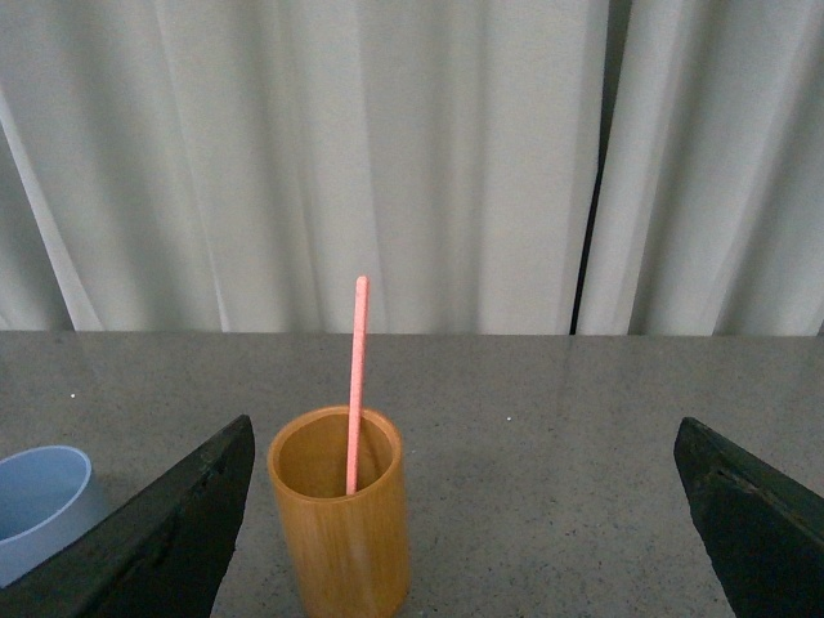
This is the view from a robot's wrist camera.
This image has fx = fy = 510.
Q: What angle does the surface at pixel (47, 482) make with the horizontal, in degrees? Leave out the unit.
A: 77
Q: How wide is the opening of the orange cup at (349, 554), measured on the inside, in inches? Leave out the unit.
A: 2.9
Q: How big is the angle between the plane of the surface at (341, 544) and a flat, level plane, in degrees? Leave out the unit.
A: 89
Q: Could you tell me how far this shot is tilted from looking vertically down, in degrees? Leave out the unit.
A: 61
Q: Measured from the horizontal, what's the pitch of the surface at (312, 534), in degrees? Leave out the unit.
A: 88
